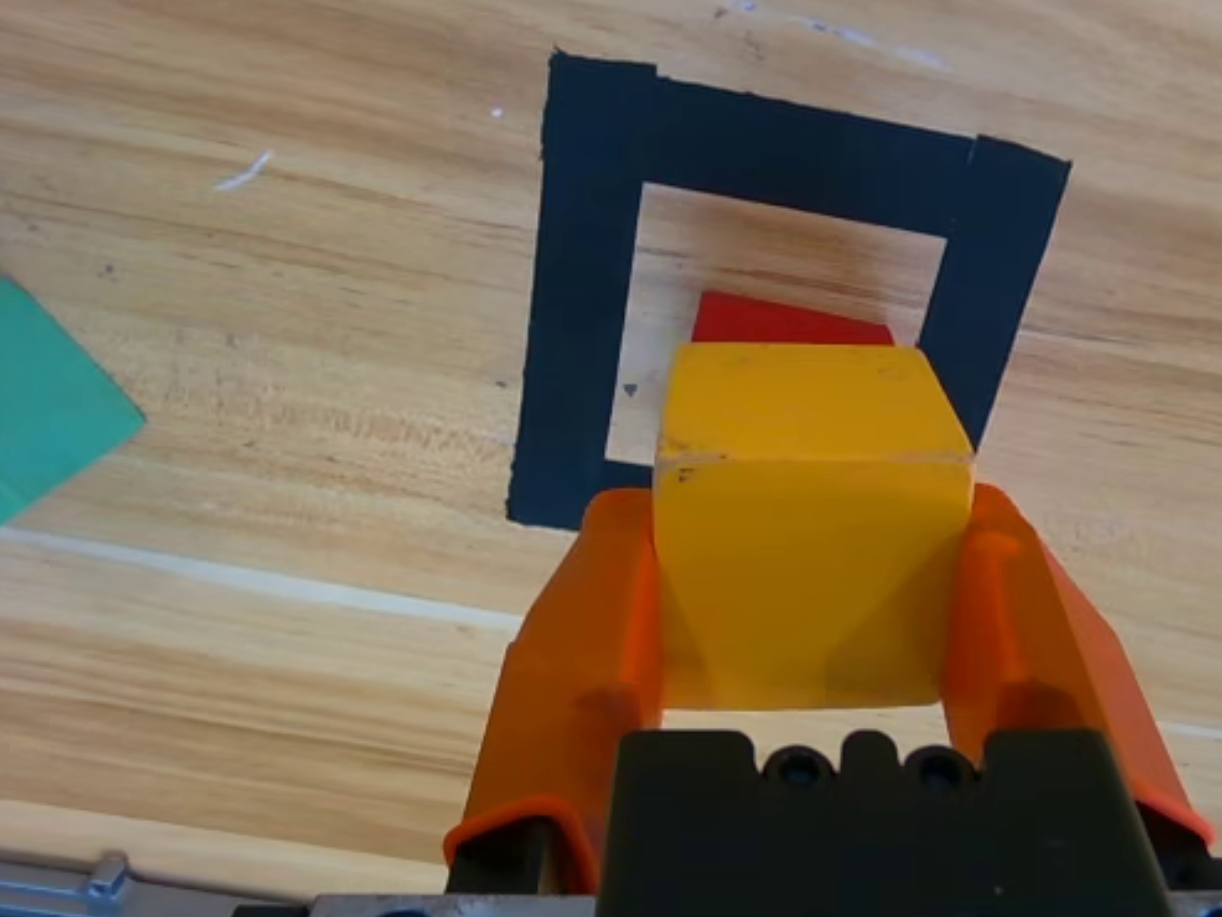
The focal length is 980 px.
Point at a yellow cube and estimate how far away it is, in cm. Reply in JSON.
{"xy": [816, 462], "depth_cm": 12.0}
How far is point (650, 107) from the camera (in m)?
0.187
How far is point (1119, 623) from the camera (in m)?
0.238
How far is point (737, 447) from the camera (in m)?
0.121
